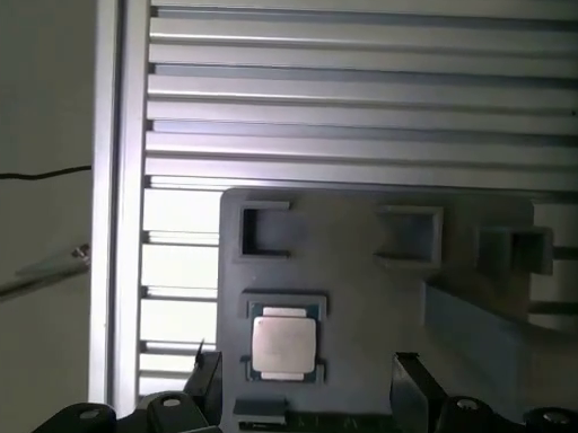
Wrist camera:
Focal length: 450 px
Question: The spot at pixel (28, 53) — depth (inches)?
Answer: around 44.5 in

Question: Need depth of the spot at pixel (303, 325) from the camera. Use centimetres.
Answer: around 29.5 cm

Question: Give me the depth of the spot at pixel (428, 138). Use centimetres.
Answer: around 31.8 cm

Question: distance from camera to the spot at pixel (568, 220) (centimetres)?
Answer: around 31.9 cm

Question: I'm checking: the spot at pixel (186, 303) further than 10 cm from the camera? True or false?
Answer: true

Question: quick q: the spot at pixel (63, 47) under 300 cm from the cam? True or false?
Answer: true

